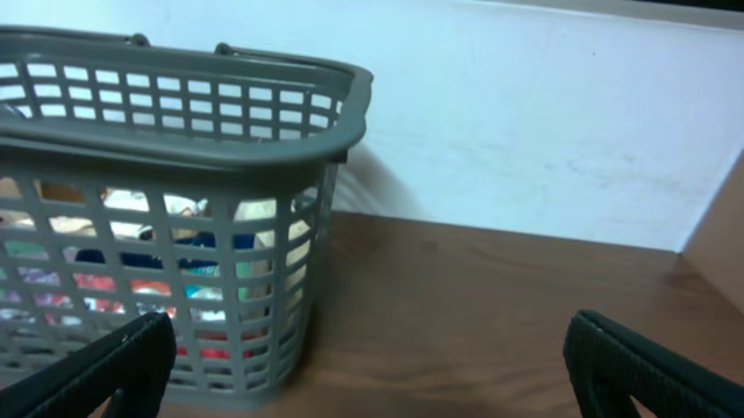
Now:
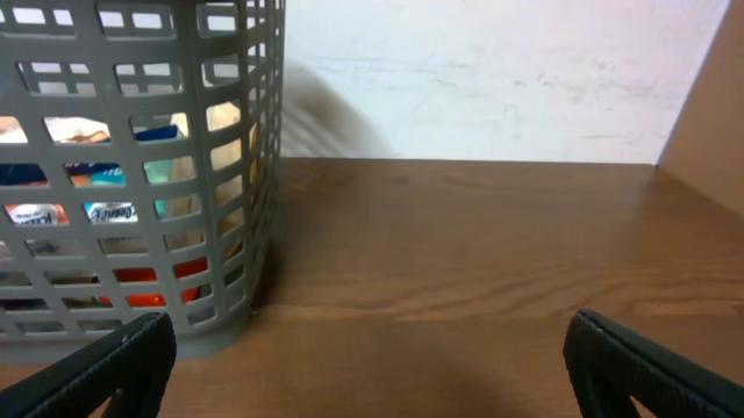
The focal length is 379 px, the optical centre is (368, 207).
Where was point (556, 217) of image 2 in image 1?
[569, 304]
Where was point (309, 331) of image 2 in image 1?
[337, 396]
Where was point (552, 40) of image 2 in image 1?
[585, 133]
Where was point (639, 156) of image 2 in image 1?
[664, 243]
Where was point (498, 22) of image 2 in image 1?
[534, 114]
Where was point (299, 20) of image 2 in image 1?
hidden
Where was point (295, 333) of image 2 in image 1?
[325, 397]
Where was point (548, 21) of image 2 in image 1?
[582, 117]
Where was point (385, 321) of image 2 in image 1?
[401, 395]
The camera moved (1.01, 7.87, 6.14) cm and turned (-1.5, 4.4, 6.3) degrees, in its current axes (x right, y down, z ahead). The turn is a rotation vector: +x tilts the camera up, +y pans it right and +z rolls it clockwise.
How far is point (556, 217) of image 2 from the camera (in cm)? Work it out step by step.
Match in image 1: (569, 304)
Lens distortion: small
Without the rotation = (569, 304) rotated by (1.5, -4.4, -6.3) degrees = (541, 270)
Shift in y = 270 - 217 = 53 px
Pixels from centre = 270 - 207 = 63 px
Depth = (focal length * move down - pixels from centre * move ahead) / shift = (379 * 7.87 - 63 * 6.14) / 53 = (2982.73 - 386.82) / 53 = 2595.91 / 53 = 49.0 cm
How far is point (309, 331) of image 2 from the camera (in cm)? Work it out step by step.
Match in image 1: (337, 396)
Lens distortion: small
Without the rotation = (337, 396) rotated by (1.5, -4.4, -6.3) degrees = (328, 389)
Shift in y = 389 - 331 = 58 px
Pixels from centre = 389 - 207 = 182 px
Depth = (focal length * move down - pixels from centre * move ahead) / shift = (379 * 7.87 - 182 * 6.14) / 58 = (2982.73 - 1117.48) / 58 = 1865.25 / 58 = 32.2 cm
